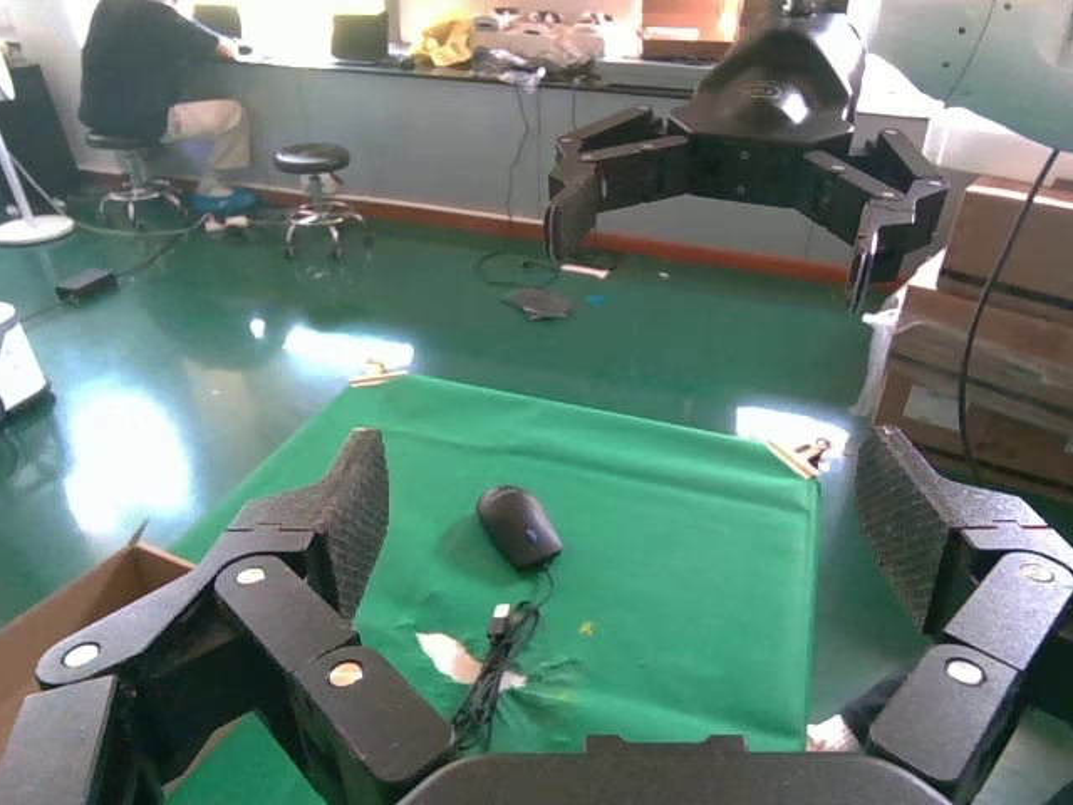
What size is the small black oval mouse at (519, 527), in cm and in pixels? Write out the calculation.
Real size ≈ 9.3 cm
Endpoints: (497, 487), (541, 568)
Size in the image = √((541 − 497)² + (568 − 487)²) = 92 px
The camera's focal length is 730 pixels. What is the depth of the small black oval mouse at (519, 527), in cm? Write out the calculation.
Distance from the camera = focal length × real size ÷ size in the image = 730 × 9.3 ÷ 92 = 73.8 cm
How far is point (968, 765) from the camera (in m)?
0.072
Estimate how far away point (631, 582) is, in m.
0.683
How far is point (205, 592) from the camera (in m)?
0.105
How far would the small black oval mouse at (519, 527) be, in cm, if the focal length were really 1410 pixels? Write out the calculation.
Distance from the camera = focal length × real size ÷ size in the image = 1410 × 9.3 ÷ 92 = 142.5 cm
